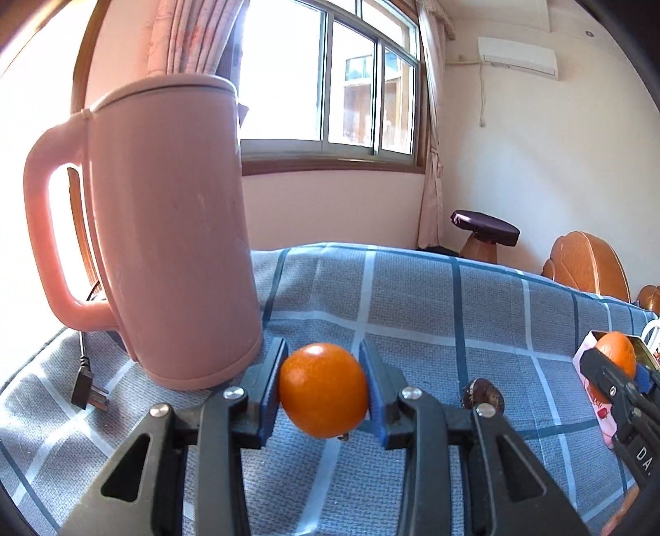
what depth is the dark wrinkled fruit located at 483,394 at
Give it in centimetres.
14.7 centimeters
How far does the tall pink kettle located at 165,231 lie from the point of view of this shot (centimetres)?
13.1 centimeters
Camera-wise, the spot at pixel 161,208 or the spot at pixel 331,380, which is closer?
the spot at pixel 331,380
